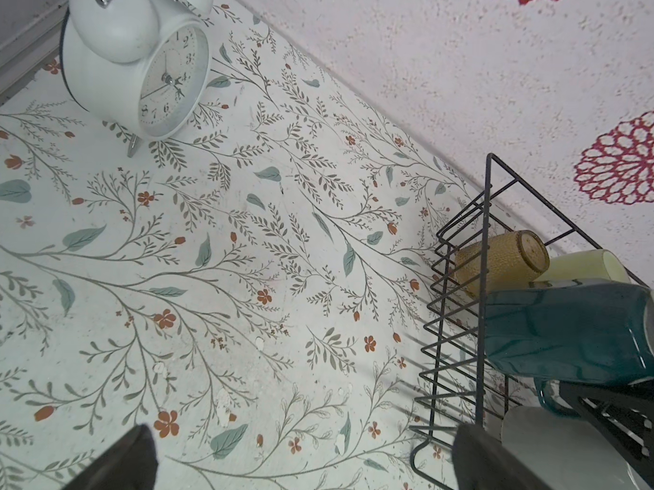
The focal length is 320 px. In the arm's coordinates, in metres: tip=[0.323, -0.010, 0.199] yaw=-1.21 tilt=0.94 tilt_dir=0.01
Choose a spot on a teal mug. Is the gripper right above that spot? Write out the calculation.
Teal mug: pixel (571, 334)
Where the gripper would land: (213, 417)
Offset right in the image ≈ 0.244 m
Offset up in the image ≈ 0.054 m
Image right, in the arm's axes = (cos(yaw), sin(yaw)) = (cos(-1.21), sin(-1.21)) = (0.353, -0.936)
Image up, in the arm's axes = (-sin(yaw), cos(yaw)) = (0.936, 0.353)
Move = offset right * image right + offset up * image up = 0.244 * (0.353, -0.936) + 0.054 * (0.936, 0.353) = (0.137, -0.209) m
New position = tip + move = (0.323, -0.010) + (0.137, -0.209) = (0.460, -0.219) m
Distance to move = sqrt(0.137^2 + (-0.209)^2) = 0.250 m
Lined up (within 0.02 m)? 0.250 >= 0.02, so no
